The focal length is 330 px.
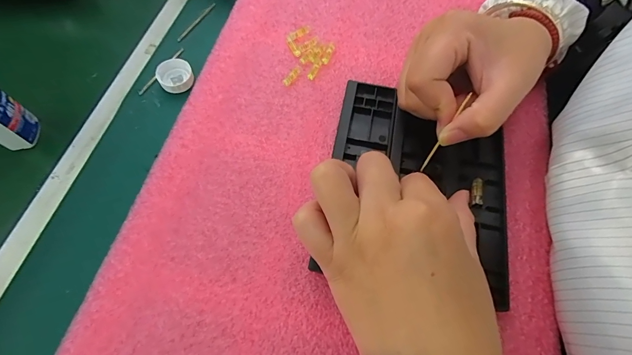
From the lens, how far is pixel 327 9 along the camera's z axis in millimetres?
324

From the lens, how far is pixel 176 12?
1.145 ft

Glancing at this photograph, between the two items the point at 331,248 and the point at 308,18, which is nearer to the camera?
the point at 331,248

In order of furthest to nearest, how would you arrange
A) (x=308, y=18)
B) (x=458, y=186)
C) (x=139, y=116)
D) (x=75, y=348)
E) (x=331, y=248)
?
(x=308, y=18), (x=139, y=116), (x=458, y=186), (x=75, y=348), (x=331, y=248)

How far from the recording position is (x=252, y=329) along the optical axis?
0.205 meters

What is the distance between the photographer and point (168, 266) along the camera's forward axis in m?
0.220

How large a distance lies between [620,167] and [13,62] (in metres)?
0.601

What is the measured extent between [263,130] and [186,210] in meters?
0.085

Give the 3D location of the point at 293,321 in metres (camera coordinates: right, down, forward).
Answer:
(-0.014, 0.090, 0.207)

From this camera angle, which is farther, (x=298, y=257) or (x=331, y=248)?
(x=298, y=257)

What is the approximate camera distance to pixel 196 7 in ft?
1.126

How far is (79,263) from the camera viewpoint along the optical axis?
0.245m

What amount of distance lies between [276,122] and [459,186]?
0.151 meters

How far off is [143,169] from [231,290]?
14.0cm

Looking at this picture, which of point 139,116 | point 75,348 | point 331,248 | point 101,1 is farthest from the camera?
point 101,1

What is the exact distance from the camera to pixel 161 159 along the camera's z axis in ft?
0.825

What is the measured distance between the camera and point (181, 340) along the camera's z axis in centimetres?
20.1

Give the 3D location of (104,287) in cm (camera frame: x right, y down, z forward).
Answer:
(-13.6, 7.1, 21.3)

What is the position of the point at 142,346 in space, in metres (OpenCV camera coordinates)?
(-0.104, 0.102, 0.199)

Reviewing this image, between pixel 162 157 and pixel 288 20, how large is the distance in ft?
0.575

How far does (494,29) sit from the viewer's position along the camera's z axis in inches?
8.43

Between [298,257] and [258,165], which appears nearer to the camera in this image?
[298,257]

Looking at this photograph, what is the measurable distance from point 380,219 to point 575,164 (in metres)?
0.144
